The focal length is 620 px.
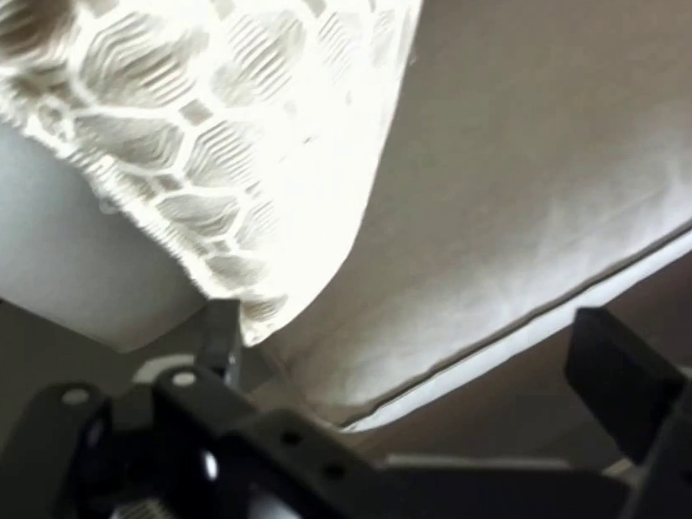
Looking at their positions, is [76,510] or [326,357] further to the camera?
[326,357]

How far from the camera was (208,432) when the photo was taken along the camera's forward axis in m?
0.096

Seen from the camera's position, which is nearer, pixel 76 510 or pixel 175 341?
pixel 76 510

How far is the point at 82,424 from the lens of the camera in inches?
3.75

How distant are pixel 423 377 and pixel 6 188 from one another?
42.8 centimetres

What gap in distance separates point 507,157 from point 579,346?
44.7cm

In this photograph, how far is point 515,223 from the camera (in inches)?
23.27

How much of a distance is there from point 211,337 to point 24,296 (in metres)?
0.588

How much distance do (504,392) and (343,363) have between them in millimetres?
677

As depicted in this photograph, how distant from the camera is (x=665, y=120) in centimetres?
59.0

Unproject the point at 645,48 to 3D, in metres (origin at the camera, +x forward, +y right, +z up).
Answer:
(0.581, 0.262, 0.187)

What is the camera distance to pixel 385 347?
593mm

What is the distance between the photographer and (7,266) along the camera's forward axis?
1.937 ft

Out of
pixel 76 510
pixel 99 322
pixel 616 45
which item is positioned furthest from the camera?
pixel 99 322

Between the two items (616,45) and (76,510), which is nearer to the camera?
(76,510)

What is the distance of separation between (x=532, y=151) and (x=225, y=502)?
1.785ft

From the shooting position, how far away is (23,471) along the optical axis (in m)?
0.084

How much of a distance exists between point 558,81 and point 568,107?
2.5 centimetres

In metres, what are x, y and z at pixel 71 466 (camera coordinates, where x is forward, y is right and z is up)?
(0.087, -0.041, -0.031)

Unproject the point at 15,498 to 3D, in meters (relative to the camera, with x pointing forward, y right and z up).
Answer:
(0.079, -0.045, -0.033)

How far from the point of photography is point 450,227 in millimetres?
583

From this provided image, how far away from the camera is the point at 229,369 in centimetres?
12.6

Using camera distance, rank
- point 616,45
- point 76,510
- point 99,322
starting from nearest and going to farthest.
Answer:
point 76,510 < point 616,45 < point 99,322
